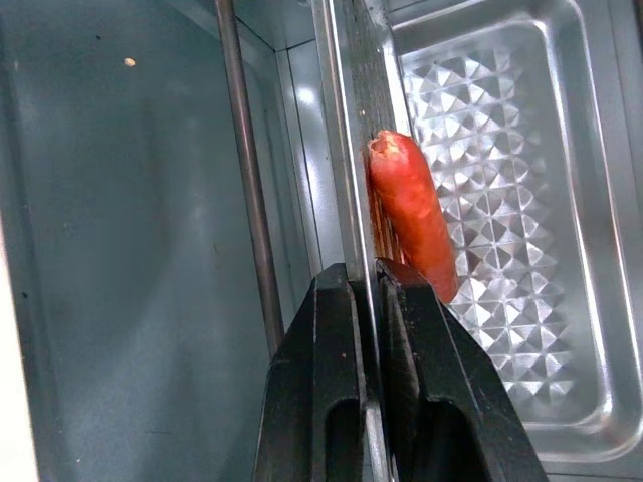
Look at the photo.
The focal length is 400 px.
**Find the distance between point [357, 124] and the camera. I need it in metres. Roughly is fine.**
0.09

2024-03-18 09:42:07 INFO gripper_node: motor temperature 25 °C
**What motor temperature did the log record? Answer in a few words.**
25 °C

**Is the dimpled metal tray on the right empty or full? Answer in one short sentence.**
The part of the tray in view looks empty.

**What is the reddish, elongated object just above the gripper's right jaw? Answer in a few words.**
It looks like a sausage.

**From the camera, how far is point [418, 103], in metres? Roughly is fine.**
0.21

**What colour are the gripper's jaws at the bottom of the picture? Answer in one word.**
Black

**What distance separates the spot seen at [502, 201] from the camera, in metres? Roughly is fine.**
0.21

